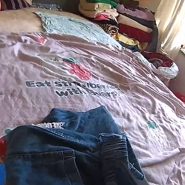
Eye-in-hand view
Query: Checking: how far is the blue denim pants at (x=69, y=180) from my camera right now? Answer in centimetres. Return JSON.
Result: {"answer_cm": 14.2}
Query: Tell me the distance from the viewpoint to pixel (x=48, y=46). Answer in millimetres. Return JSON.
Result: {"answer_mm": 485}
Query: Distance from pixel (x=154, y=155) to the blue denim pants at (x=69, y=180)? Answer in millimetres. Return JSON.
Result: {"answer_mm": 204}
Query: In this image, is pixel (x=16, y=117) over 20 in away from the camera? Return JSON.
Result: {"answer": false}
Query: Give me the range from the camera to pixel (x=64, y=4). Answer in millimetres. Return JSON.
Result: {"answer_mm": 1834}
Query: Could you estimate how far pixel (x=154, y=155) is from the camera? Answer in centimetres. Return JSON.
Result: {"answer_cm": 27.8}
